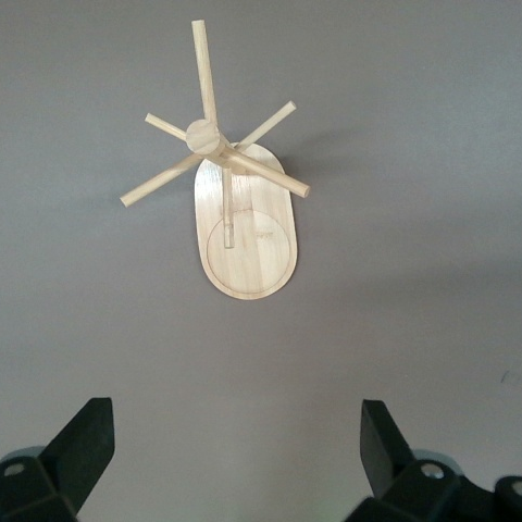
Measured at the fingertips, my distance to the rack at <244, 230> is 44.0 centimeters.
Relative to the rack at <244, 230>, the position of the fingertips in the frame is lower.
